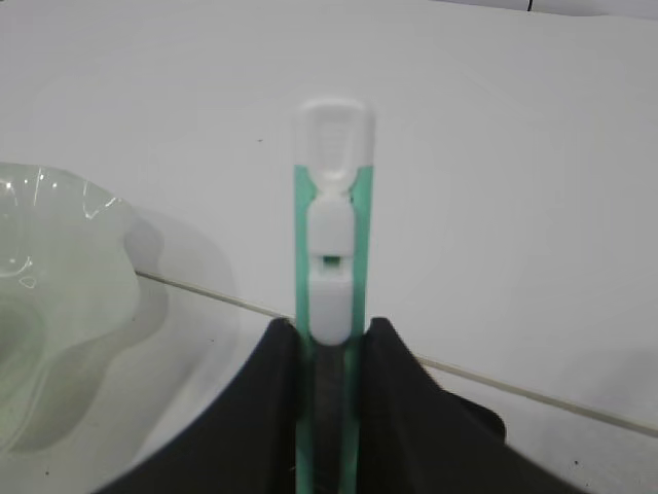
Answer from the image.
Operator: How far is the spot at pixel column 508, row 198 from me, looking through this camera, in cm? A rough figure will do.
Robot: Around 37 cm
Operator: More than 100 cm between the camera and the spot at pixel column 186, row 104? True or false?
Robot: False
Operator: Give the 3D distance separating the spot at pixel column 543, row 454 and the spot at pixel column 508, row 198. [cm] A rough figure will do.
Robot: Around 19 cm
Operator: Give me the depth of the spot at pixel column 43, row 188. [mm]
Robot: Around 311 mm
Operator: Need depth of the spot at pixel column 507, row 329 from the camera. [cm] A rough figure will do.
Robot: Around 28 cm
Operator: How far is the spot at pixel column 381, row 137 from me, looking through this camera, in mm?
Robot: Around 437 mm
